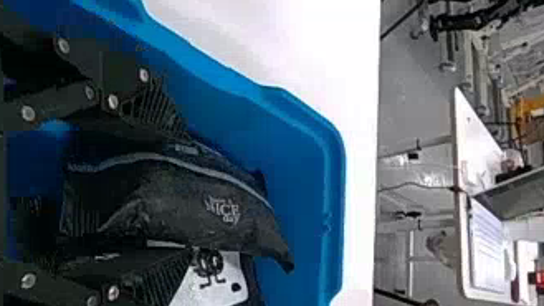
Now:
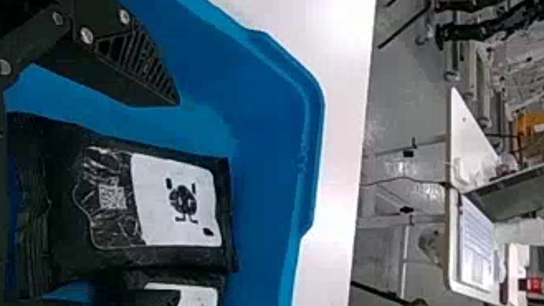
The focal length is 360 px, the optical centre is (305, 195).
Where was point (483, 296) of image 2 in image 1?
[496, 298]
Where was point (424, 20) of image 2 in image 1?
[417, 14]
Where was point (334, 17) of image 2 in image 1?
[341, 40]
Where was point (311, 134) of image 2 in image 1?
[335, 188]
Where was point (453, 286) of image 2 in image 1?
[468, 293]
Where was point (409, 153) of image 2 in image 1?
[413, 154]
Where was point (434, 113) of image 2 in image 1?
[432, 106]
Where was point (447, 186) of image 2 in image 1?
[455, 189]
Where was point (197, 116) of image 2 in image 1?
hidden
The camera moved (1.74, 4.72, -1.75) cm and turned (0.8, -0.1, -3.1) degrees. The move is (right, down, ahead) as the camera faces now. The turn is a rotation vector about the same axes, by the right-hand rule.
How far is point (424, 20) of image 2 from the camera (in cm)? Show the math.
In image 1: (417, 14)
Lens distortion: small
Corrected for the turn = (417, 14) rotated by (-0.8, 0.1, 3.1) degrees = (426, 26)
Parallax in y = 26 - 20 = 6 px, too small to triangulate
Estimated depth ≈ 281.7 cm
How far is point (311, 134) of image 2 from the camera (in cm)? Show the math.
In image 1: (335, 188)
Lens distortion: small
Corrected for the turn = (335, 188) rotated by (-0.8, 0.1, 3.1) degrees = (336, 195)
Parallax in y = 195 - 134 = 61 px
Pixels from centre = 195 - 195 = 0 px
Depth = (focal length * move down - pixels from centre * move ahead) / parallax = (360 * 4.72 - 0 * (-1.75)) / 61 = (1699.2 - 0) / 61 = 1699.2 / 61 = 27.9 cm
